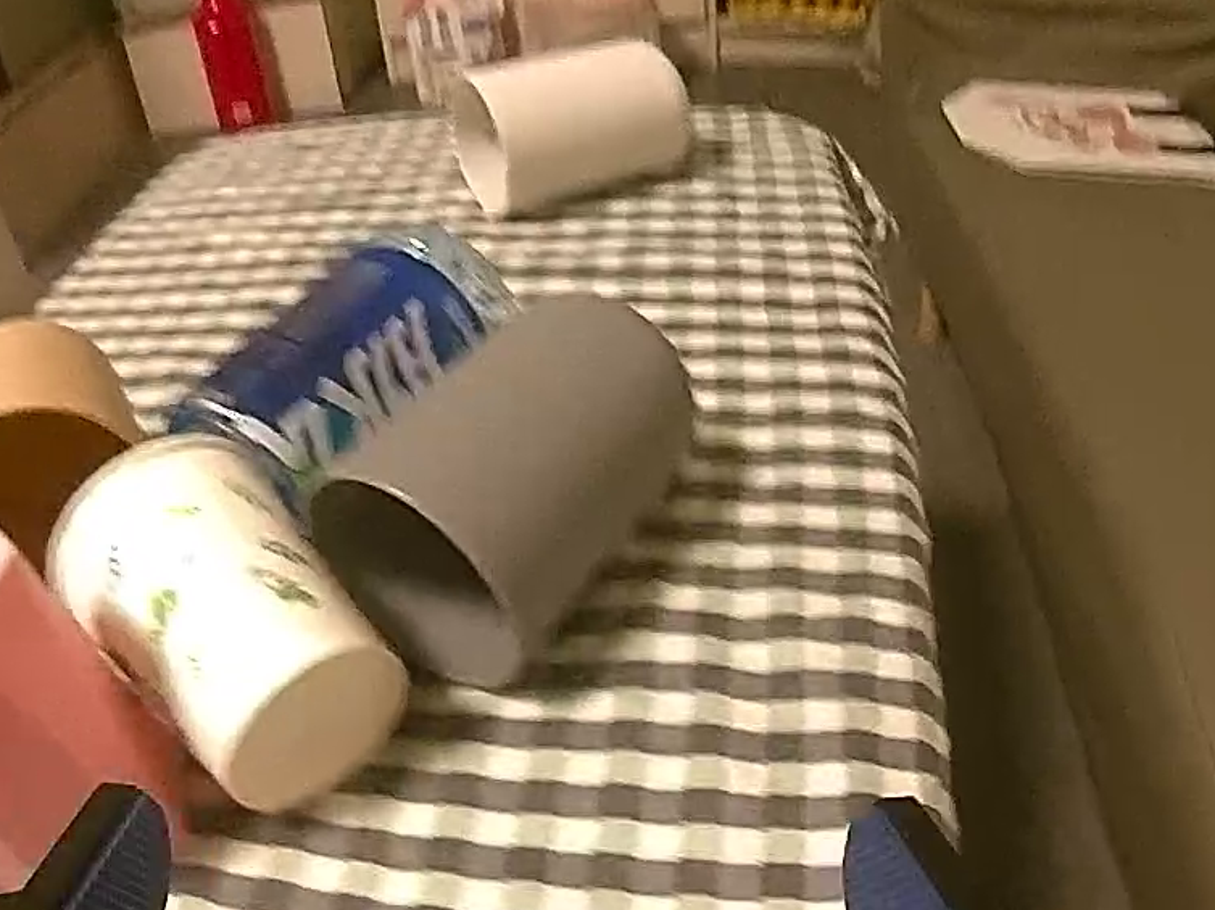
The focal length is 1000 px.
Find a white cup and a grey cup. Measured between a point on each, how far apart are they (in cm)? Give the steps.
White cup: at (184, 564), depth: about 22.9 cm
Grey cup: at (479, 514), depth: about 23.0 cm
Offset in the image plane: about 7.2 cm
Depth offset = 23.0 - 22.9 = 0.1 cm
Total distance = sqrt(offset in the image plane^2 + depth offset^2) = sqrt(7.2^2 + 0.1^2) = 7.2 cm
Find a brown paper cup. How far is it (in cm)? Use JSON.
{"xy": [23, 398], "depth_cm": 25.6}
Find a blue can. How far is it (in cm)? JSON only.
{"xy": [408, 303], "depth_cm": 30.0}
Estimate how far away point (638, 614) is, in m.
0.280
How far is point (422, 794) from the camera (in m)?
0.248
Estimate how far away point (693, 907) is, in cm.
21.7
